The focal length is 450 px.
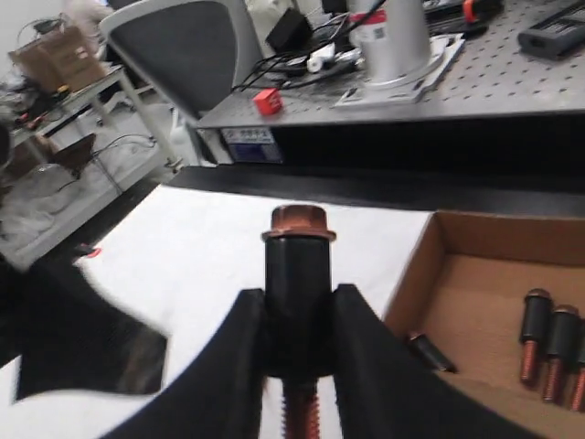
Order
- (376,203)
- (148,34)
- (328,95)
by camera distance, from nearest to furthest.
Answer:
(376,203), (328,95), (148,34)

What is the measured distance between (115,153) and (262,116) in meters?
1.766

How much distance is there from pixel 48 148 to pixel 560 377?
7.257 feet

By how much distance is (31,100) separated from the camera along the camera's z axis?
188.9cm

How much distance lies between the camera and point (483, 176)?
50.5cm

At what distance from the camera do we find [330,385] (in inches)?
14.32

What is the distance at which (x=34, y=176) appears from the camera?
1.882 metres

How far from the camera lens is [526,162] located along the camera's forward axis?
484mm

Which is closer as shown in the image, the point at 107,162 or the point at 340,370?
the point at 340,370

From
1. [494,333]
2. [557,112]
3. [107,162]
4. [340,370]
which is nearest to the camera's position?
[340,370]

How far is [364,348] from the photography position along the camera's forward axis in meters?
0.091

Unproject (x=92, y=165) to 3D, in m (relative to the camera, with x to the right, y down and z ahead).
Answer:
(-0.952, -0.166, 2.130)

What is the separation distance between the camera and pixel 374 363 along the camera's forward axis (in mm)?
85

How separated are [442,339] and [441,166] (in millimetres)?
250

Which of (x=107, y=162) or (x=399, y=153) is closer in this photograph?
(x=399, y=153)

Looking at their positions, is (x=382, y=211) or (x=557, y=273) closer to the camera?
(x=557, y=273)

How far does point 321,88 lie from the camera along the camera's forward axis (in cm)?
71.4

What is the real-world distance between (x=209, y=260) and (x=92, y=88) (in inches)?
70.28

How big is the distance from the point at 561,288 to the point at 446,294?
0.087 metres

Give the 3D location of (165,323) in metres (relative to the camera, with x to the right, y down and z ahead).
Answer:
(-0.143, 0.136, 0.500)

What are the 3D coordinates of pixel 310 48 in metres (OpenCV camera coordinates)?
(0.028, -0.269, 0.800)

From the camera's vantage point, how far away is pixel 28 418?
461mm

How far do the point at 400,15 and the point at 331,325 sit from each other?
1.630ft
